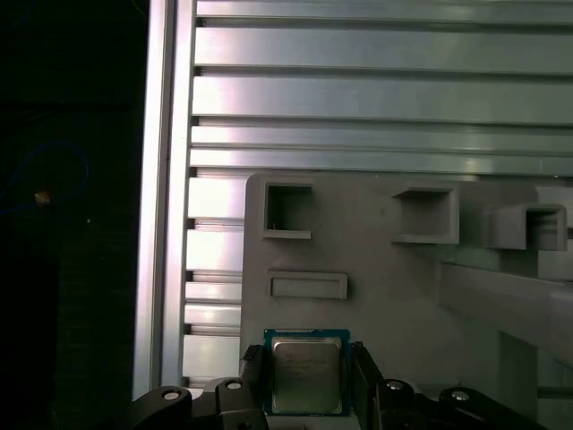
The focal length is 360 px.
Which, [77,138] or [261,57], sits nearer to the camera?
[261,57]

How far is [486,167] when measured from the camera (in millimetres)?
270

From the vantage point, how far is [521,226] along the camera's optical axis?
222 mm

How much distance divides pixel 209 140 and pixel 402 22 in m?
0.18

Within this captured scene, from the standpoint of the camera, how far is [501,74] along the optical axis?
27.4cm

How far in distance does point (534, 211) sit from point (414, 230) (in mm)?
75

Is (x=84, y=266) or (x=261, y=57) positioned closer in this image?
(x=261, y=57)

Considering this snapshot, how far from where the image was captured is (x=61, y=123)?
44.76 inches

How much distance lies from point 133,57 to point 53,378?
1.05 metres

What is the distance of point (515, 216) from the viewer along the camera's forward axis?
0.745 ft

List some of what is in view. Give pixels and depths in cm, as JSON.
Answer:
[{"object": "small square silver-topped cpu", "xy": [306, 371], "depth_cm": 14.4}]

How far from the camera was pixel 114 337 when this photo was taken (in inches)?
43.26

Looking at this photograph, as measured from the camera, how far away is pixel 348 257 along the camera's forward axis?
0.857 ft

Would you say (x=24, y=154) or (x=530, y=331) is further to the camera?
(x=24, y=154)

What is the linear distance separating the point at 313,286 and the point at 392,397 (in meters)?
0.15

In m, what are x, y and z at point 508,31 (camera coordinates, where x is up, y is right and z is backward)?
(0.148, 0.174, -0.276)

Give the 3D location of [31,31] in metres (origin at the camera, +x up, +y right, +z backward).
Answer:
(0.614, -0.836, -1.148)

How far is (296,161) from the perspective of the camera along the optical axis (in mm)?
272
